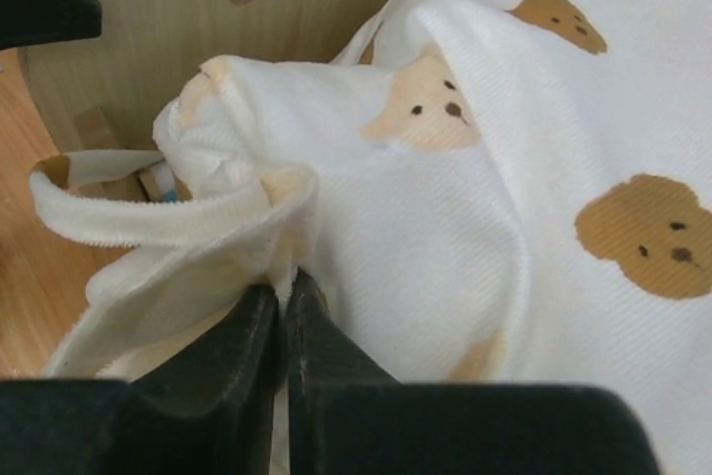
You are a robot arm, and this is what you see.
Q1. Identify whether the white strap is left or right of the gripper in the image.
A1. left

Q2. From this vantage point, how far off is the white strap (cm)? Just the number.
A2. 12.7

